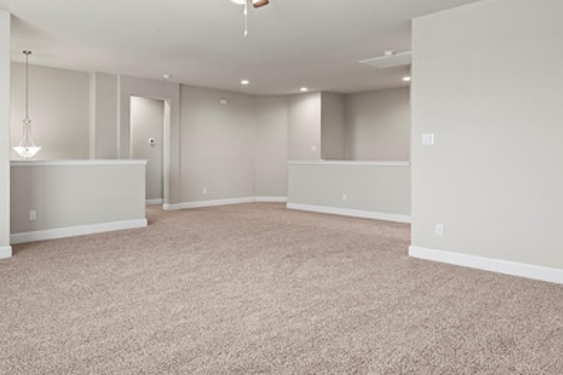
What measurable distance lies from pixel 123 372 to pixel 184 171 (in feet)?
23.2

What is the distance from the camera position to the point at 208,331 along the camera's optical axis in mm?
2672

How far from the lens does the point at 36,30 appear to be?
4.72 metres

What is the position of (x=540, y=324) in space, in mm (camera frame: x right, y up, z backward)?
(1661, -873, -3085)

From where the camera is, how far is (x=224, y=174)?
9826mm

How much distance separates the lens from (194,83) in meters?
8.63

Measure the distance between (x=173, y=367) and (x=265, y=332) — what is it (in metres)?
0.67

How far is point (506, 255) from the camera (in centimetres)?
435

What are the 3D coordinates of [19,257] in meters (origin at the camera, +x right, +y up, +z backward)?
(-2.83, -0.75, -4.30)

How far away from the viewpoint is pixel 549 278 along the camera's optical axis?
4124 mm

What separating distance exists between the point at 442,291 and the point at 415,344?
46.0 inches

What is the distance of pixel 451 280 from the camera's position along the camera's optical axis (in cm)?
403

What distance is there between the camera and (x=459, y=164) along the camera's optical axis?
14.9ft

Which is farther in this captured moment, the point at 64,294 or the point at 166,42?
the point at 166,42

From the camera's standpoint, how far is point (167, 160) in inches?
339

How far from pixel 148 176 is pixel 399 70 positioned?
566cm

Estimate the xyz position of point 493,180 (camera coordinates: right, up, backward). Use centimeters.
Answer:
(200, 9, -436)

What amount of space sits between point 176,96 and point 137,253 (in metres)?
4.80

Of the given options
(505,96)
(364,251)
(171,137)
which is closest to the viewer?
(505,96)

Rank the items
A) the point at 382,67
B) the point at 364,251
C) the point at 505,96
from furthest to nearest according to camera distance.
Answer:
the point at 382,67
the point at 364,251
the point at 505,96

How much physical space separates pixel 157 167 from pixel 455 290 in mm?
7165

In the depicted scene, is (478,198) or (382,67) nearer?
(478,198)

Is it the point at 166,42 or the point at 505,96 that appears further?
the point at 166,42
